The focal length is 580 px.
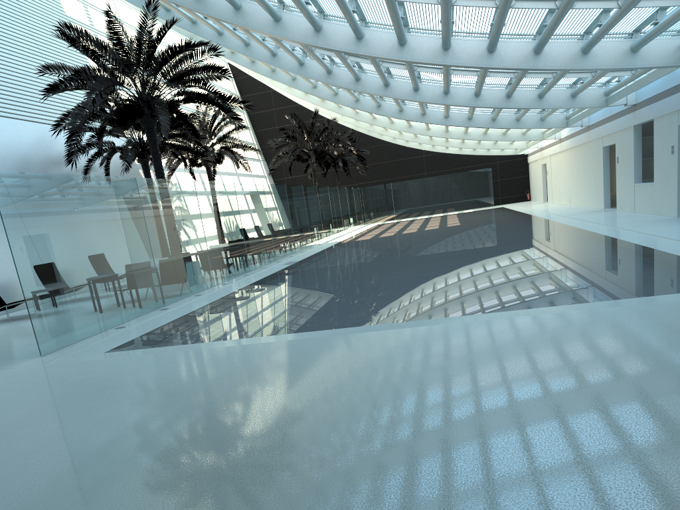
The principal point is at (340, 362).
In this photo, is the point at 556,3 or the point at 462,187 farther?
the point at 462,187

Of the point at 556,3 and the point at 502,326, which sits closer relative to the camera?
the point at 502,326

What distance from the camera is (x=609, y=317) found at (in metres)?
6.03

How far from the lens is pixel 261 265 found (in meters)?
18.8

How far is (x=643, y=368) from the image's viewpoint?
14.3 ft

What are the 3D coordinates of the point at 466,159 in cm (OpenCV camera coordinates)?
(910, -1466, 4166)

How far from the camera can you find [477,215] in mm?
32824

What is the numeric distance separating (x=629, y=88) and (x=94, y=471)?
55.1ft

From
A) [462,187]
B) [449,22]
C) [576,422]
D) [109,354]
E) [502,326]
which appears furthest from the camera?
[462,187]

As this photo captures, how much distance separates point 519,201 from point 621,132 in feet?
76.5

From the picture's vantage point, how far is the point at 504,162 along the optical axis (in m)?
41.3

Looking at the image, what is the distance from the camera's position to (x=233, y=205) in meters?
16.8

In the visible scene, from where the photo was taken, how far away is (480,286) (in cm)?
931

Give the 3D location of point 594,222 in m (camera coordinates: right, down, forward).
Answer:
(7.58, -4.19, 17.24)

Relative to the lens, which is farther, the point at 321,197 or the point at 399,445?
the point at 321,197

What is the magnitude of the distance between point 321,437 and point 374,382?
46.8 inches

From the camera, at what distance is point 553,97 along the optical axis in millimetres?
17769

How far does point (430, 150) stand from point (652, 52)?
101 feet

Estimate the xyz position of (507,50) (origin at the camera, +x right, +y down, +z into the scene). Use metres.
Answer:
(3.55, -6.64, 12.32)

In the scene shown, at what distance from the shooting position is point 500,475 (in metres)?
3.09

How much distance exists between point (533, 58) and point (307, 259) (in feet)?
31.4

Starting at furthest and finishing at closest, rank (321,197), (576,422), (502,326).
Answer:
(321,197), (502,326), (576,422)

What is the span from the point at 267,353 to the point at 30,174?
5087mm
